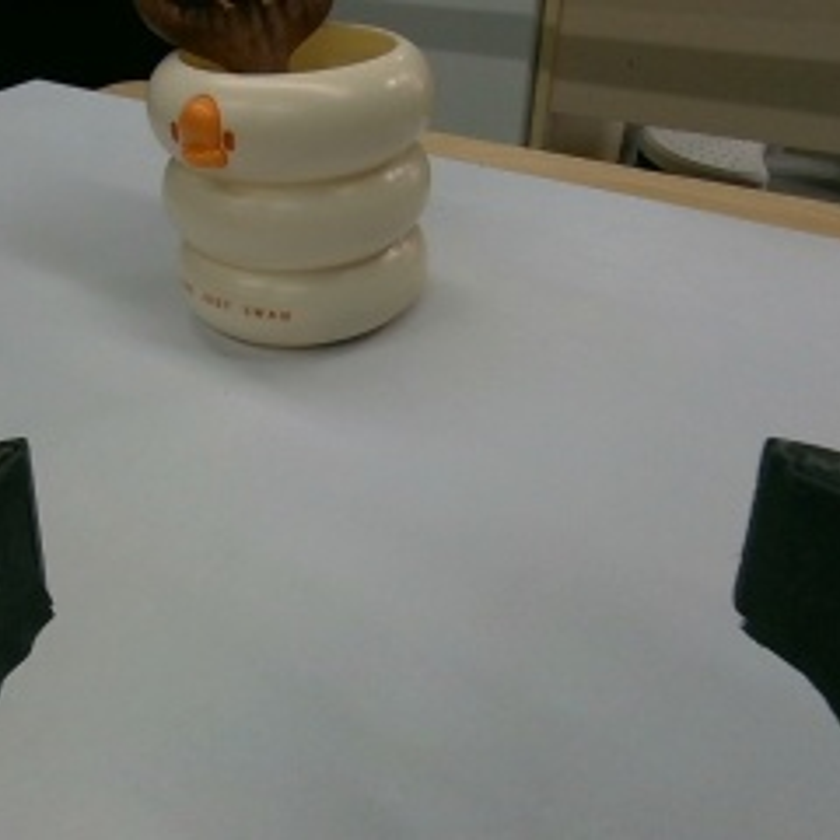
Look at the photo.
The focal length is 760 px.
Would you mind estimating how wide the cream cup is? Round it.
Looks like 4 inches.
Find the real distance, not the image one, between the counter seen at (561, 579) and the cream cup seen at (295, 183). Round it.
That's roughly 6 inches.
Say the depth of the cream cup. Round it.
Maybe 10 inches.
